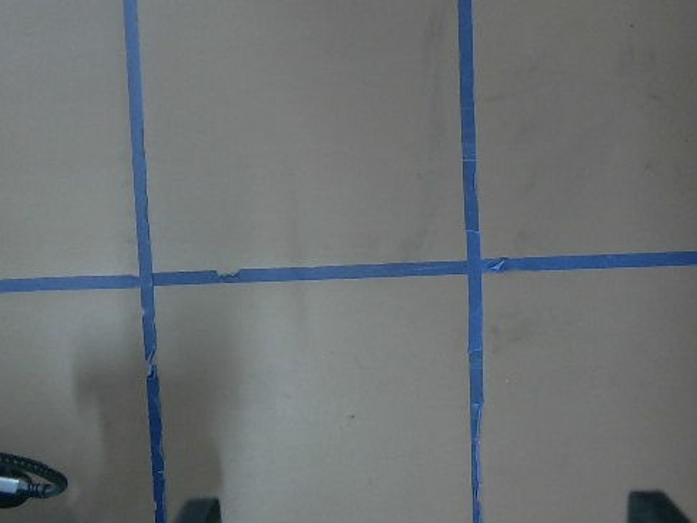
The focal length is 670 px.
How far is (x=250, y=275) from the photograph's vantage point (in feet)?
1.623

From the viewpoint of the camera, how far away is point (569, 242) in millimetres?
470

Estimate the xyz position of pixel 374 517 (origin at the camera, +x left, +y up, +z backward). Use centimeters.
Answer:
(-1.9, -19.2, -49.7)

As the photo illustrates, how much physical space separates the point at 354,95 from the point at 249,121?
78 mm

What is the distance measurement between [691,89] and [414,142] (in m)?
0.195

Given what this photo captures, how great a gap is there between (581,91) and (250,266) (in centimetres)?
26.7

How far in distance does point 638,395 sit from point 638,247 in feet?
0.350

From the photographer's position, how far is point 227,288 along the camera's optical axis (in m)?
0.497

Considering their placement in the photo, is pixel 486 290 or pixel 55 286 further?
pixel 55 286

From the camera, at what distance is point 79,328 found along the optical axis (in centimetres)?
51.0

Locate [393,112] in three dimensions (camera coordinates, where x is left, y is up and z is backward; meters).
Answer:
(-0.032, 0.106, -0.477)

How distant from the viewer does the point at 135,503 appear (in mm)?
514

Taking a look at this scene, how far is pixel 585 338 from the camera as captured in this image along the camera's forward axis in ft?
1.554

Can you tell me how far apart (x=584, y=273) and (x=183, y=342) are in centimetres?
29.8

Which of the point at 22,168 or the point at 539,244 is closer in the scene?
the point at 539,244

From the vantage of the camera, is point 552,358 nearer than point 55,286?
Yes

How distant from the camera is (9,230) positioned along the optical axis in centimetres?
51.1

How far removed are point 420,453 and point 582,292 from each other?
0.547 ft

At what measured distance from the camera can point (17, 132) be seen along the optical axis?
0.506 m

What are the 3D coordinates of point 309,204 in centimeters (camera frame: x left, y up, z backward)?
(2.8, 4.1, -48.7)

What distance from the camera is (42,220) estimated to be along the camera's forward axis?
0.508 metres
